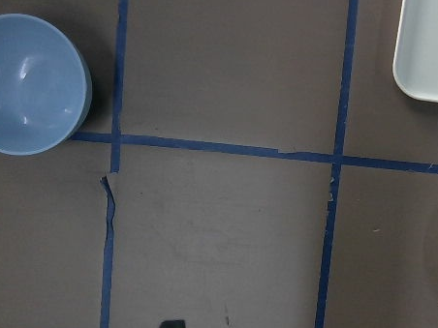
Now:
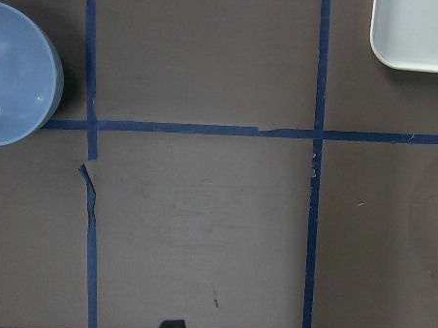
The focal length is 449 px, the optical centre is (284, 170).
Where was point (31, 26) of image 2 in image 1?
[65, 41]
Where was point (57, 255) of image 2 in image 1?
[74, 265]
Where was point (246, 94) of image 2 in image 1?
[268, 116]
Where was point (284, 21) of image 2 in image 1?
[309, 47]
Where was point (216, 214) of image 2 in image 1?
[232, 232]
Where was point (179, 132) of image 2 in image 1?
[201, 149]
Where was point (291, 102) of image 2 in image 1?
[312, 126]
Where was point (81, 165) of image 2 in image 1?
[103, 177]
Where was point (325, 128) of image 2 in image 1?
[344, 153]
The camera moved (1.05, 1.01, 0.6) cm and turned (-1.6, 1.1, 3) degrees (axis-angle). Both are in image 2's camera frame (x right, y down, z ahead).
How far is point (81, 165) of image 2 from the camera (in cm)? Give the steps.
Same point in image 1: (103, 177)
Lens distortion: small
With the camera's turn undone = (103, 177) rotated by (1.6, -1.1, -3) degrees = (93, 174)
Disparity in x = 93 - 81 = 12 px
Pixels from centre = 93 - 284 = -191 px
Depth = (focal length * move right - pixels from centre * move ahead) / disparity = (449 * 1.05 - (-191) * 0.6) / 12 = (471.45 - (-114.6)) / 12 = 586.05 / 12 = 48.8 cm
